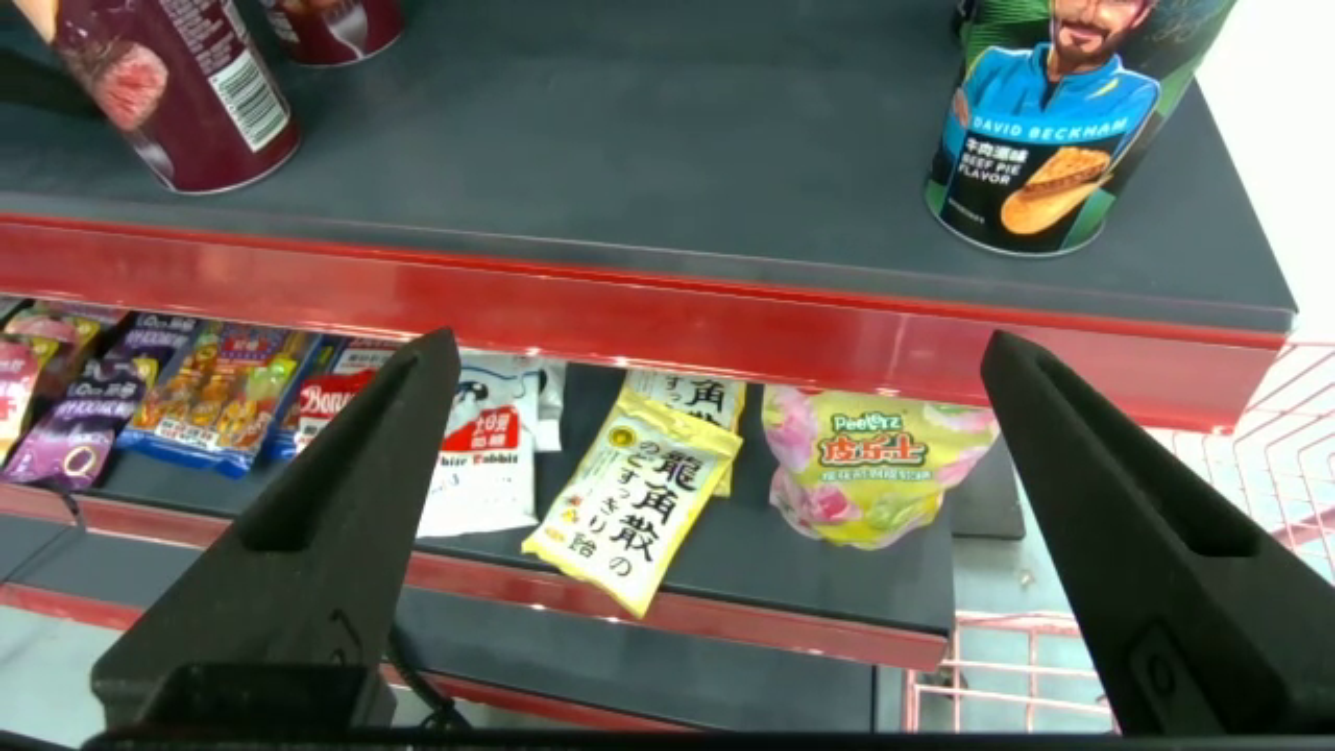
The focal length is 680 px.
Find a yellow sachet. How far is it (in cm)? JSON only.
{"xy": [622, 512], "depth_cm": 64.7}
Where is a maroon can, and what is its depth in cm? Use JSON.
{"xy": [336, 32], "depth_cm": 34.6}
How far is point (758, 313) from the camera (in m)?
0.252
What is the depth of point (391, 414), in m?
0.098
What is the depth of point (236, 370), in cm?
74.1
